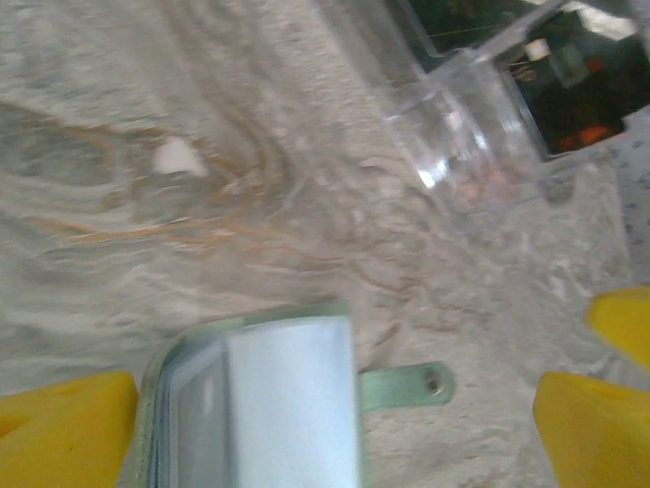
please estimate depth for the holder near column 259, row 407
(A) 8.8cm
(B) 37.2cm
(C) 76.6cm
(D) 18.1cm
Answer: D
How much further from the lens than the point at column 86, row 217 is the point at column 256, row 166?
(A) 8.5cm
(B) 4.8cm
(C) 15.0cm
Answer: B
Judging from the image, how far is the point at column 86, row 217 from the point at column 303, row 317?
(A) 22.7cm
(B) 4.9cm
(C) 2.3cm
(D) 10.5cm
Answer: D
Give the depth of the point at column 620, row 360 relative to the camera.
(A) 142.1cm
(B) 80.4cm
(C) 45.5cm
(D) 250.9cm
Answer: C
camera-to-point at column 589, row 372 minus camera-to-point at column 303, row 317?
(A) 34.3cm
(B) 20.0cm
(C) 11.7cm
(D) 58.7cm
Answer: B
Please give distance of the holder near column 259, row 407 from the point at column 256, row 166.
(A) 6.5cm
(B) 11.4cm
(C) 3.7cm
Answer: B
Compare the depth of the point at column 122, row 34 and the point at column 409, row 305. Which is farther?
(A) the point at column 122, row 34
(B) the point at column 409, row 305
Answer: B
